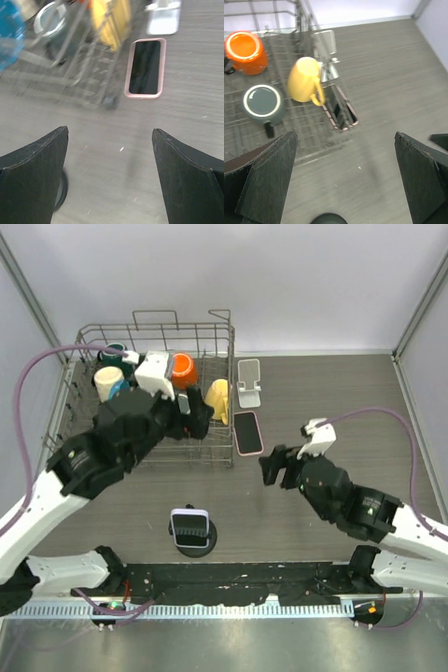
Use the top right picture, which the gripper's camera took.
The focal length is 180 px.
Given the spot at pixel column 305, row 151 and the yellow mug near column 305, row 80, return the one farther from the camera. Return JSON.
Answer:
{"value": "spot at pixel column 305, row 151"}
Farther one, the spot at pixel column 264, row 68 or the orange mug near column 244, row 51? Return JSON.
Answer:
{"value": "spot at pixel column 264, row 68"}
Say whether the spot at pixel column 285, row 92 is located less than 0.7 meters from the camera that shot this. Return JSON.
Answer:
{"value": true}
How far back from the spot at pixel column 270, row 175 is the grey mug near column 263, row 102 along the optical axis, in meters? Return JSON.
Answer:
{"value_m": 0.302}
